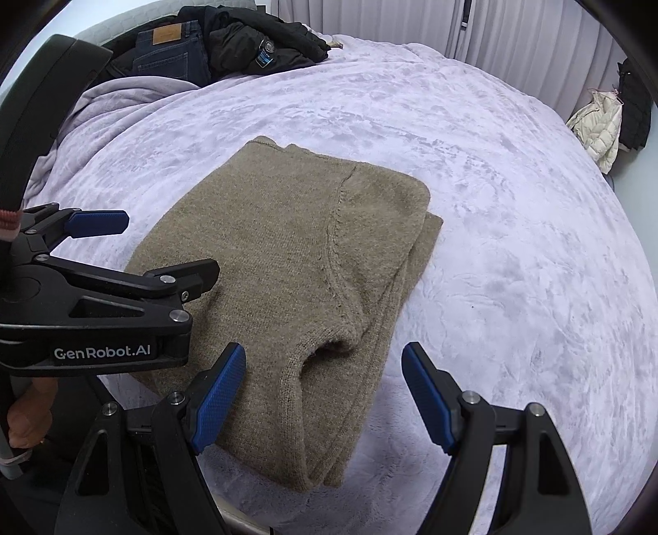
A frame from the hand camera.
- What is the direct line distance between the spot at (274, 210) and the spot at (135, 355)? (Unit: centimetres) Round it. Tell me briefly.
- The Euclidean distance from the spot at (274, 210) to the spot at (135, 355) measures 15 cm.
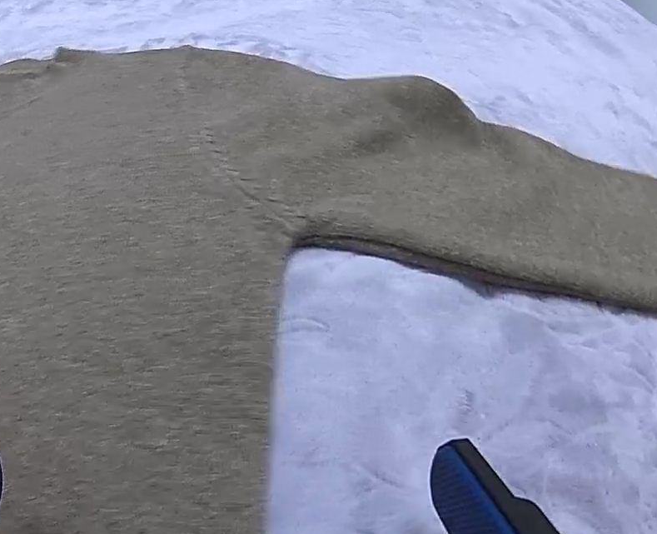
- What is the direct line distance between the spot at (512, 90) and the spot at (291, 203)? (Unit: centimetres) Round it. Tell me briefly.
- The Euclidean distance from the spot at (512, 90) to the spot at (291, 203) measures 21 cm.
